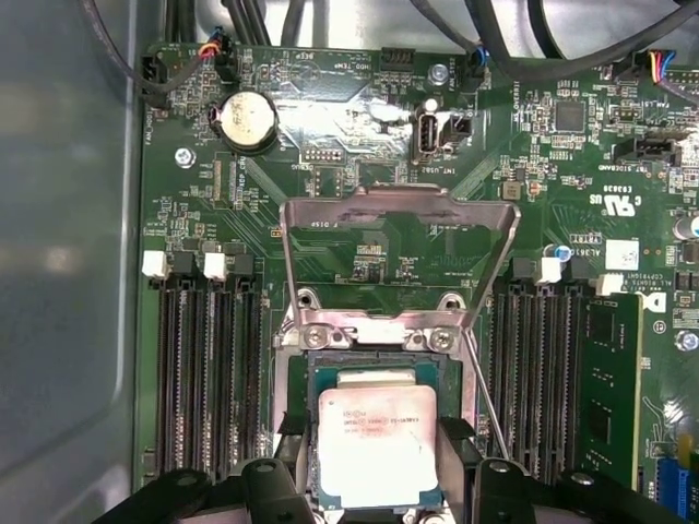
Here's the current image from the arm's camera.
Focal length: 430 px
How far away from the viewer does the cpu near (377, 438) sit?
6.2 inches.
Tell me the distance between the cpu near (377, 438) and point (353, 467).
0.6 inches.
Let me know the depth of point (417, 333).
6.2 inches.
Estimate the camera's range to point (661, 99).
6.7 inches.
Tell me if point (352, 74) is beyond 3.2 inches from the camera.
Yes.
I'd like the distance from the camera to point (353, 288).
6.6 inches.
